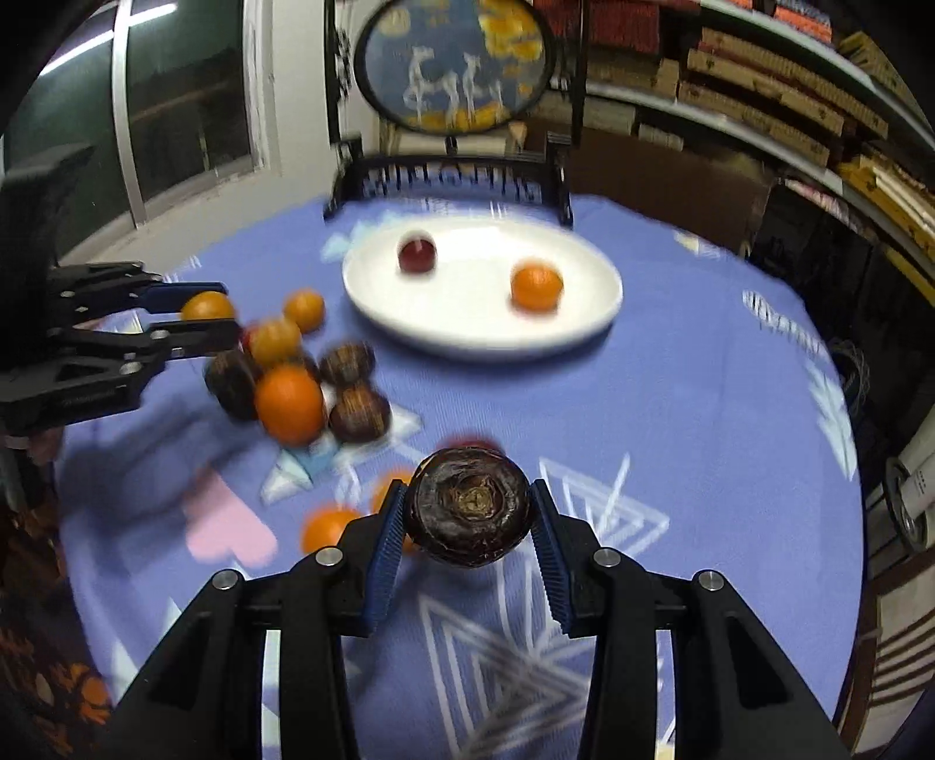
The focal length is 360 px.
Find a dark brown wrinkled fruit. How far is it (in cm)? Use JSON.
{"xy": [468, 510], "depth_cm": 10.5}
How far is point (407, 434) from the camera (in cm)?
22.0
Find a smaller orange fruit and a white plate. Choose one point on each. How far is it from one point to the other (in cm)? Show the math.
Smaller orange fruit: pixel (537, 286), depth ~ 27.9 cm
White plate: pixel (456, 310), depth ~ 30.3 cm
Offset across the image ~ 6.8 cm
Depth offset = 30.3 - 27.9 = 2.4 cm
Distance = sqrt(offset across the image**2 + depth offset**2) = sqrt(6.8**2 + 2.4**2) = 7.2 cm
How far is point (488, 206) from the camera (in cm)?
53.0
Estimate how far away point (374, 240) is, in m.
0.341
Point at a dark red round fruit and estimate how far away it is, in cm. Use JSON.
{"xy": [416, 252], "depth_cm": 31.7}
